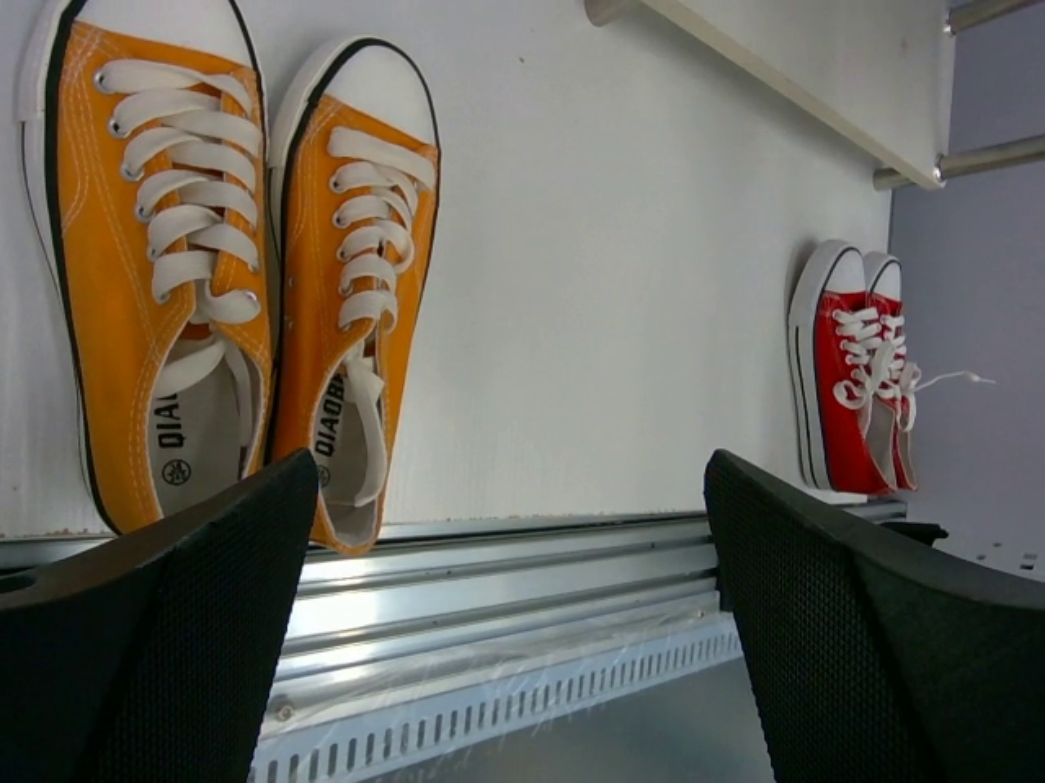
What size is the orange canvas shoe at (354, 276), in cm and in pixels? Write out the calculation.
Real span ≈ 23.6 cm
Opposite edges: (354, 41), (354, 552)
Span in the image = 552 − 41 = 511 px
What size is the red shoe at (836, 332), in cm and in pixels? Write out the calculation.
Real span ≈ 24.6 cm
Opposite edges: (826, 242), (854, 492)
Span in the image = √((854 − 826)² + (492 − 242)²) = 252 px
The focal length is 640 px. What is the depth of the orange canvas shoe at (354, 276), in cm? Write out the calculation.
Distance = focal length × real span / span in the image = 640 × 23.6 / 511 = 29.6 cm
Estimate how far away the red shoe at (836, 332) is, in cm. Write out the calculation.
Distance = focal length × real span / span in the image = 640 × 24.6 / 252 = 62.5 cm
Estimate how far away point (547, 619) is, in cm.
44.1
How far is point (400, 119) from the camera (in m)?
0.31
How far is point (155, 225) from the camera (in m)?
0.23
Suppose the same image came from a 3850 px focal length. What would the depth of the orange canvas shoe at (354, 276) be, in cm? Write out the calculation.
Distance = focal length × real span / span in the image = 3850 × 23.6 / 511 = 177.8 cm
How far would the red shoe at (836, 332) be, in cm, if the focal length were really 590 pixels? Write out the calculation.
Distance = focal length × real span / span in the image = 590 × 24.6 / 252 = 57.6 cm
